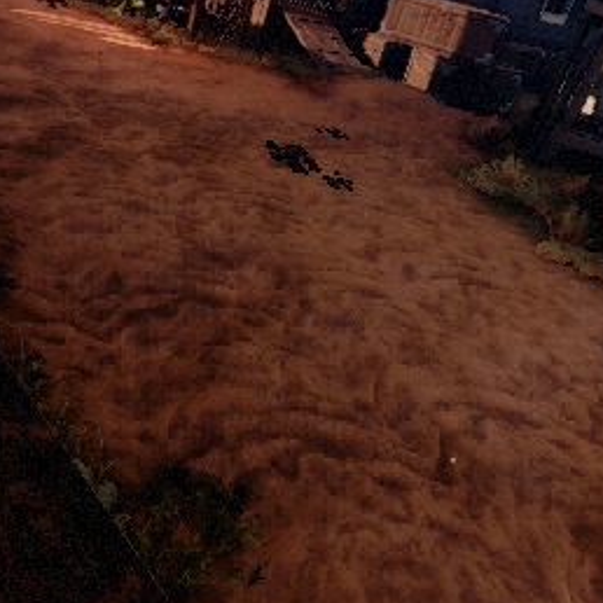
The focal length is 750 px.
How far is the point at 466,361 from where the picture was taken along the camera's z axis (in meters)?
5.63

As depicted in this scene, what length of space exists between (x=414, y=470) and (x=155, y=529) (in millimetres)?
1576

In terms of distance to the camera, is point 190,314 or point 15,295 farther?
point 190,314

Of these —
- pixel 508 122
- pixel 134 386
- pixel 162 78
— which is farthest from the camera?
pixel 508 122

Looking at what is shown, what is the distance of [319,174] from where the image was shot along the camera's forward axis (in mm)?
8259

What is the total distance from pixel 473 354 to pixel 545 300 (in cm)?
162

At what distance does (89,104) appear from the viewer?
26.5ft

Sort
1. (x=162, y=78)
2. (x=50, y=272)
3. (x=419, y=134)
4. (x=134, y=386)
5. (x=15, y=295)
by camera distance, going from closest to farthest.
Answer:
1. (x=134, y=386)
2. (x=15, y=295)
3. (x=50, y=272)
4. (x=162, y=78)
5. (x=419, y=134)

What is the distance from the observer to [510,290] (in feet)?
23.2

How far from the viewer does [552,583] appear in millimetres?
4063

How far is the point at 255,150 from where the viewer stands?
8.31 m

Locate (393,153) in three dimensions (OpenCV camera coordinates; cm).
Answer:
(121, -197, 1000)

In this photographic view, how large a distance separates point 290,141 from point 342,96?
9.53ft

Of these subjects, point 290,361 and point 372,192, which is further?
point 372,192

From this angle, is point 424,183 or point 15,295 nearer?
point 15,295

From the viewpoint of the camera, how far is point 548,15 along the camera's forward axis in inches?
681

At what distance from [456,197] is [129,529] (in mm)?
6547

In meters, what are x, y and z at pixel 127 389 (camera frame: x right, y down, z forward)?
(-0.95, 0.46, 4.15)

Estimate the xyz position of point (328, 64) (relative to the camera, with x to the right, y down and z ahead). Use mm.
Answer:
(492, -4060, 12575)

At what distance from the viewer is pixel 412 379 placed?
5.22 metres

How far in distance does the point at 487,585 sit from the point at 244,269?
268 centimetres

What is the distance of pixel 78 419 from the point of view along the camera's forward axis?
12.5ft

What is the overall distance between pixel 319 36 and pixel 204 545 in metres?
11.2
